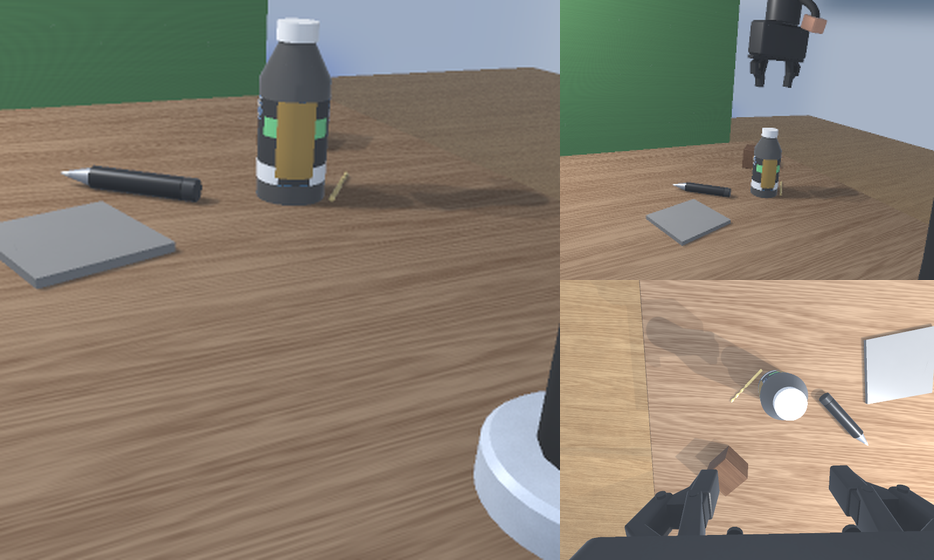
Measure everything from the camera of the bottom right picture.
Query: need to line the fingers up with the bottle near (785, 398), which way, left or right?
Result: Right
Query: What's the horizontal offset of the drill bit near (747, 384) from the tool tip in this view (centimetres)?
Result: Left: 2.0 centimetres
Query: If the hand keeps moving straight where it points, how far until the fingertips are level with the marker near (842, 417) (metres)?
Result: 0.187 metres
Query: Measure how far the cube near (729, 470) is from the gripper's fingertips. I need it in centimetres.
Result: 18.6 centimetres
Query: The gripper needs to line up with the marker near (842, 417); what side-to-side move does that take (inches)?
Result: Right: 4.9 inches
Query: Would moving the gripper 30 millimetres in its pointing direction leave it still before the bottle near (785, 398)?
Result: Yes
